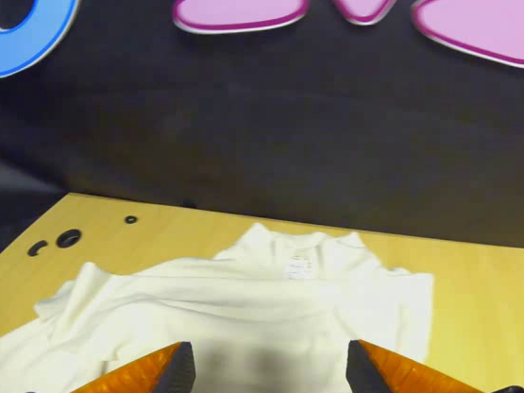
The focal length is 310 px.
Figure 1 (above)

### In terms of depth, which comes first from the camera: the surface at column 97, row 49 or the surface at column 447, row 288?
The surface at column 97, row 49

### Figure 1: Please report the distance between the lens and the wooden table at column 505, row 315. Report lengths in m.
0.298 m

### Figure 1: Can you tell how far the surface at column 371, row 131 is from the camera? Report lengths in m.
0.318 m

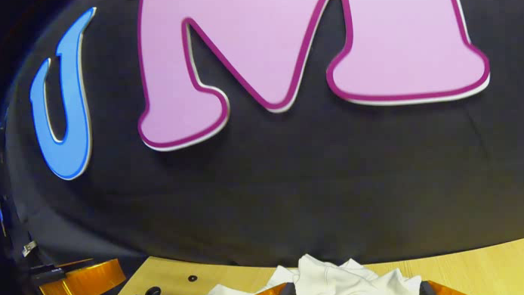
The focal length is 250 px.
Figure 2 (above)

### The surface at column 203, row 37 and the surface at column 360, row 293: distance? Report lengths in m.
0.442 m

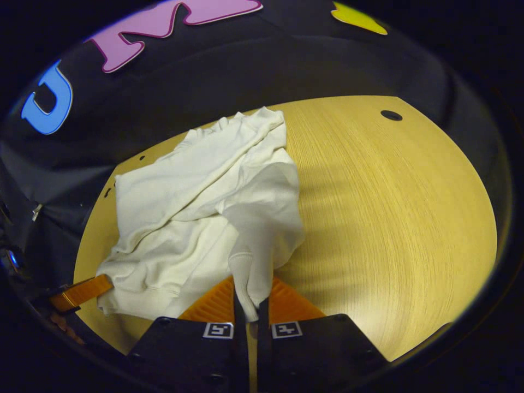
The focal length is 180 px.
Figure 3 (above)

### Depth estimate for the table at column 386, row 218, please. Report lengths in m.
0.194 m

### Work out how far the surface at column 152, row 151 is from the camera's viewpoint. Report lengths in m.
0.485 m

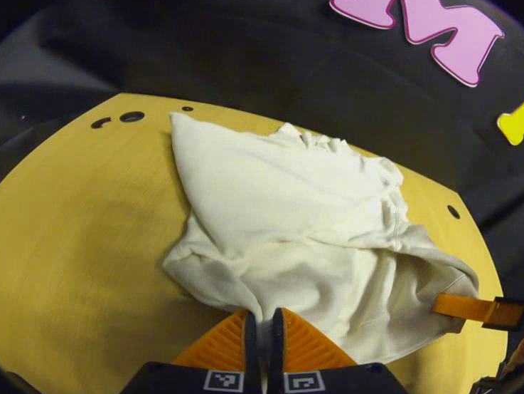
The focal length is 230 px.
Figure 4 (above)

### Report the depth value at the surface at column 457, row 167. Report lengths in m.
0.448 m

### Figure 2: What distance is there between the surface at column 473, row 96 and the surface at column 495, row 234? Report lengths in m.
0.305 m

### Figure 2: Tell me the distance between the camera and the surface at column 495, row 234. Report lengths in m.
0.241 m

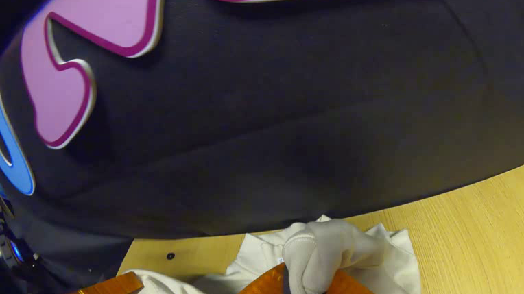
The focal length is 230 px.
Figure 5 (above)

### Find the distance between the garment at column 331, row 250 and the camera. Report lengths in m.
0.115 m

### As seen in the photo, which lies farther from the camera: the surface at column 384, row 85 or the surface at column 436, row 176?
The surface at column 436, row 176

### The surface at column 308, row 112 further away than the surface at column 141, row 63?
Yes

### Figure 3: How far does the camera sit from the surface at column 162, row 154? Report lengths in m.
0.447 m

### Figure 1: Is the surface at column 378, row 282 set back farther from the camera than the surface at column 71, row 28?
Yes

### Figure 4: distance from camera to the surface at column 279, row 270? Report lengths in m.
0.180 m

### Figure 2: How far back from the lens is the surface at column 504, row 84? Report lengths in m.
0.149 m

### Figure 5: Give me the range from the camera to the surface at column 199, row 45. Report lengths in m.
0.125 m

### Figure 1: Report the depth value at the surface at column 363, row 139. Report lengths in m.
0.331 m

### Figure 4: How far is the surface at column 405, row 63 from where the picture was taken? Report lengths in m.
0.293 m

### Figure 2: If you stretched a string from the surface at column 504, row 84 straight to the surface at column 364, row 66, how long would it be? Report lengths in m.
0.157 m

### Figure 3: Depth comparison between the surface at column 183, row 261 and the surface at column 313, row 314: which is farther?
The surface at column 183, row 261

